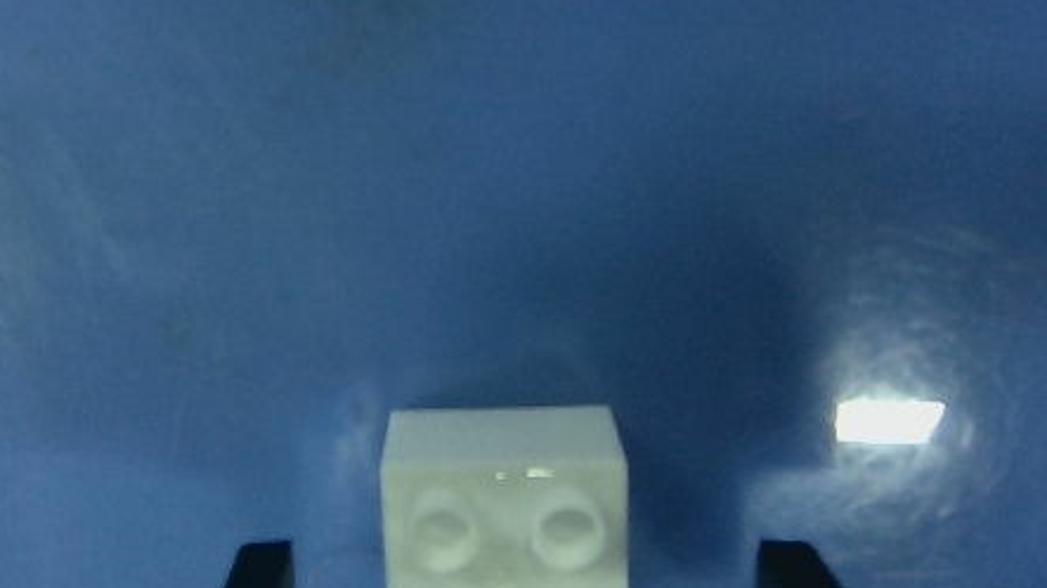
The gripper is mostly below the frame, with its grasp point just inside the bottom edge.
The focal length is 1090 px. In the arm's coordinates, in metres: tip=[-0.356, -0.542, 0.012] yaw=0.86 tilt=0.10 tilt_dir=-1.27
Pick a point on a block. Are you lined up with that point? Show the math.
Block: pixel (502, 499)
Spot straight below the gripper: (532, 582)
Offset right in the picture ≈ -0.004 m
Offset up in the picture ≈ 0.017 m
Picture right, in the arm's axes = (cos(yaw), sin(yaw)) = (cos(0.86), sin(0.86)) = (0.652, 0.758)
Picture up, in the arm's axes = (-sin(yaw), cos(yaw)) = (-0.758, 0.652)
Move = offset right × picture right + offset up × picture up = -0.004 × (0.652, 0.758) + 0.017 × (-0.758, 0.652) = (-0.015, 0.008) m
Target = tip + move = (-0.356, -0.542) + (-0.015, 0.008) = (-0.371, -0.534) m
Distance to move = √((-0.015)² + 0.008²) = 0.017 m
Lined up (within 0.02 m)? 0.017 < 0.02, so yes
